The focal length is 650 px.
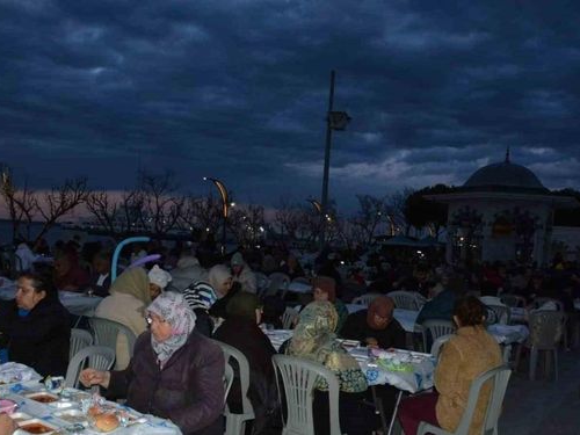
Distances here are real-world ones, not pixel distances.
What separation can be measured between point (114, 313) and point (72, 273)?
4802mm

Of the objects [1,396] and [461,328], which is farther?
[461,328]

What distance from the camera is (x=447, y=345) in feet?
15.2

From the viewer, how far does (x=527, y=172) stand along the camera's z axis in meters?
27.9

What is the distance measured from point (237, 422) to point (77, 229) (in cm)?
4890

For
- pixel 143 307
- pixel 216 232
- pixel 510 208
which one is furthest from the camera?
pixel 216 232

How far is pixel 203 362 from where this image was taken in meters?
3.74

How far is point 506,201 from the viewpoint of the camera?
82.4ft

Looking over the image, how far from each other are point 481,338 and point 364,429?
3.55ft

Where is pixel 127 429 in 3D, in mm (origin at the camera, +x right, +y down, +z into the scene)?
(-793, 1033, 3147)

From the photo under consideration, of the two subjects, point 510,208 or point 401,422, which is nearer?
point 401,422

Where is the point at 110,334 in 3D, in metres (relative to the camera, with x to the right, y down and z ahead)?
(-1.57, 1.03, 5.67)

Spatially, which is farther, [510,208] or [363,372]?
[510,208]

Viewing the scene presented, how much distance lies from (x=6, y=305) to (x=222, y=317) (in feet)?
7.32

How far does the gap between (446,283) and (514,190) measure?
55.9 feet

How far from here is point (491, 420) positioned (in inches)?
184

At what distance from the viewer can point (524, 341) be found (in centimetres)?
970

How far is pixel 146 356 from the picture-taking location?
3.90m

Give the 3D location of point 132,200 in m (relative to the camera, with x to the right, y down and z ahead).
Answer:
(-10.99, -1.21, 45.20)

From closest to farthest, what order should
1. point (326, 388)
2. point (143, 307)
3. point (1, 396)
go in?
point (1, 396) < point (326, 388) < point (143, 307)

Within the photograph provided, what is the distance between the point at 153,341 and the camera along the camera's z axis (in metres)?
3.87

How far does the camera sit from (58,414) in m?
3.36

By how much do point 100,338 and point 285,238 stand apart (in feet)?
155
